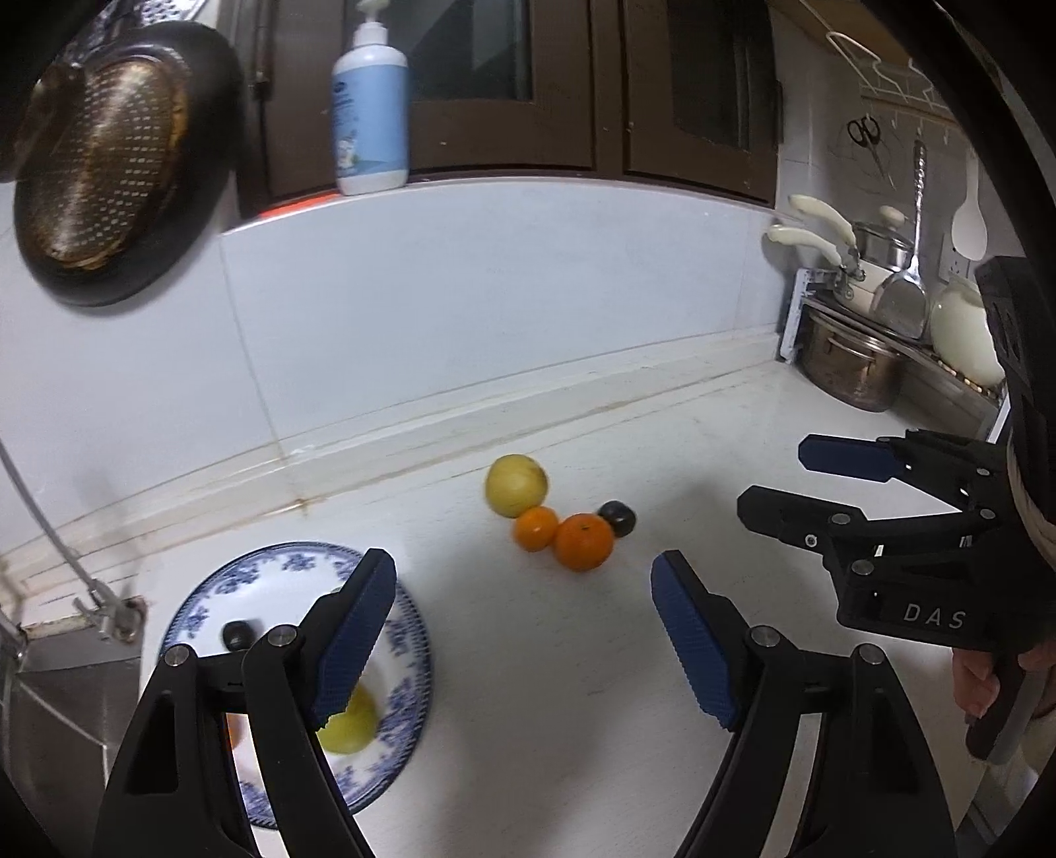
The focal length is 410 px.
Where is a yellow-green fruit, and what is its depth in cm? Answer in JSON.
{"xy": [515, 487], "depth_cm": 29.7}
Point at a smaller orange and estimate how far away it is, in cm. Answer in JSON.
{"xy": [536, 525], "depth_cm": 28.1}
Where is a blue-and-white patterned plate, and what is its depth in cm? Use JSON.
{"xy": [272, 585], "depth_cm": 25.2}
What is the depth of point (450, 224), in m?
0.282
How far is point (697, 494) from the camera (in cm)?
33.7
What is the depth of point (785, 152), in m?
0.433
